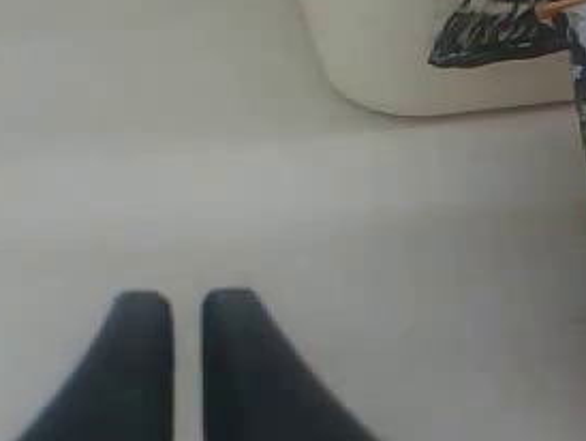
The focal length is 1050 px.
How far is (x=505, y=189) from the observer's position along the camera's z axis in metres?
0.449

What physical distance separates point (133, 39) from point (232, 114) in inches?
4.08

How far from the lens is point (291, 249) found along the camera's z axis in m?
0.425

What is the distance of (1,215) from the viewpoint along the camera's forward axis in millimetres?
453

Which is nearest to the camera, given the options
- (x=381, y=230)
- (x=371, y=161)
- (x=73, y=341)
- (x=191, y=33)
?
(x=73, y=341)

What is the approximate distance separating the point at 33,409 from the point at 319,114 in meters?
0.207

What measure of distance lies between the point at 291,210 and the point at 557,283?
0.108 meters

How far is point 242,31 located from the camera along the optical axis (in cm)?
57.7

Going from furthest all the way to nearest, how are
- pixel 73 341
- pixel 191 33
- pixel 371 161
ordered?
pixel 191 33, pixel 371 161, pixel 73 341

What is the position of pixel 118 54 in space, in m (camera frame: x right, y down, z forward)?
(-0.095, -0.090, 0.564)

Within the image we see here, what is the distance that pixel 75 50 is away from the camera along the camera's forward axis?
1.874 feet

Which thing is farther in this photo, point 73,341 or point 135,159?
point 135,159

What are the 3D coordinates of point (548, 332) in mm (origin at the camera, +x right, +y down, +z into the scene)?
(88, 38, 383)

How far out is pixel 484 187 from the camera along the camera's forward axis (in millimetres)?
451

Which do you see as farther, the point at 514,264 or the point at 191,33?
the point at 191,33

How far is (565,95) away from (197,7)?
0.727ft

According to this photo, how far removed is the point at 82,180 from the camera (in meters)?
0.470

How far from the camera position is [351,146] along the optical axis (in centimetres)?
48.0

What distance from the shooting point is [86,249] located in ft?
1.415

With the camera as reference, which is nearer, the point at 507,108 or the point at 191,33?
the point at 507,108

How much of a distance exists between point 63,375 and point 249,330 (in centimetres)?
28.5

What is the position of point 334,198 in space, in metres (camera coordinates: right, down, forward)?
(0.017, -0.010, 0.450)

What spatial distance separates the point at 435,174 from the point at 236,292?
0.362 ft
